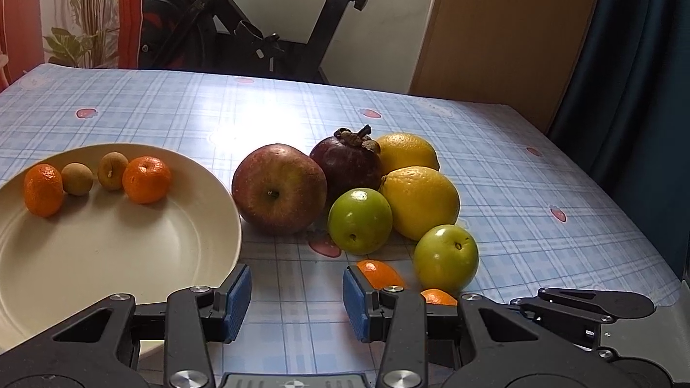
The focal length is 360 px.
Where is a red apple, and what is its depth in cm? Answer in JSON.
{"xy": [279, 188], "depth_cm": 23.4}
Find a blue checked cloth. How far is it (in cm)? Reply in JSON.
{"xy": [543, 225], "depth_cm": 32.1}
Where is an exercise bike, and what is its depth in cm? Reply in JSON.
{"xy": [182, 0], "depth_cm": 103.6}
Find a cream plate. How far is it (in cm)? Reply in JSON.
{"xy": [29, 271], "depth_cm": 18.7}
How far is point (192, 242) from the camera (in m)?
0.235
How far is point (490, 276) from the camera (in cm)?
25.5
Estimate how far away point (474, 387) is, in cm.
5.3
